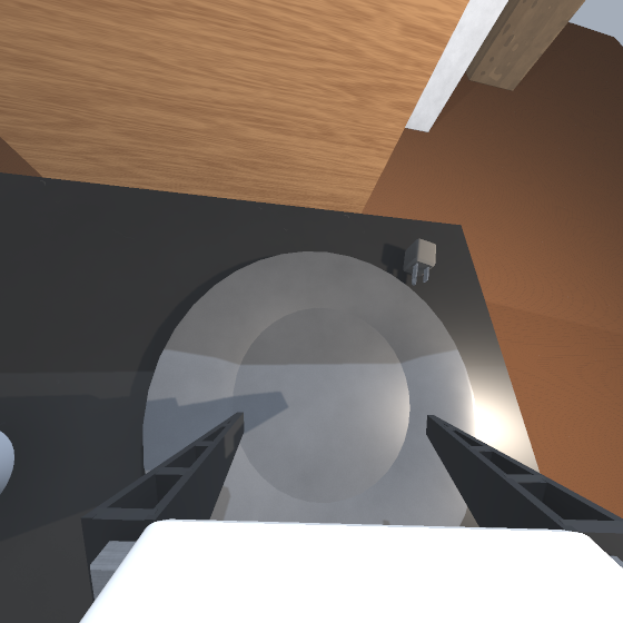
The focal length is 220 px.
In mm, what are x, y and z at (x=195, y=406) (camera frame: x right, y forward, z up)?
(-86, 164, -71)

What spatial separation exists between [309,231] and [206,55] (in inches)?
14.72

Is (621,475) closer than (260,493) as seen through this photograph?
No

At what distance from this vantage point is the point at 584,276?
1259mm

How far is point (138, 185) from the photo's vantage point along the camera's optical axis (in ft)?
1.859

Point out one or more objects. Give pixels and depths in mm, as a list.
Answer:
- plug (419,259): 230 mm
- plate (316,394): 188 mm

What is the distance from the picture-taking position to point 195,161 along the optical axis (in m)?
0.514

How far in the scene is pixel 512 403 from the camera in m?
0.222

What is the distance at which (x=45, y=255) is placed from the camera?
192 millimetres

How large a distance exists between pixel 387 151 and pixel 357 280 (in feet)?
1.491

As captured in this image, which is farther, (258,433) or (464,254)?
(464,254)

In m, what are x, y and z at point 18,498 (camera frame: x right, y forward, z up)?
(-0.186, 0.140, -0.119)

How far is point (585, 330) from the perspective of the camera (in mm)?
1119

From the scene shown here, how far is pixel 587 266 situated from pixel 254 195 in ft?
6.255

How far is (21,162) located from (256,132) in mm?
1167

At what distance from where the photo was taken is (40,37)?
0.330 m

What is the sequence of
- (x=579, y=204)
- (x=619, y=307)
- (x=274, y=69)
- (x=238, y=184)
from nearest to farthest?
(x=274, y=69) < (x=238, y=184) < (x=619, y=307) < (x=579, y=204)

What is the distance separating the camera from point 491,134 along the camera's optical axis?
161.0 cm
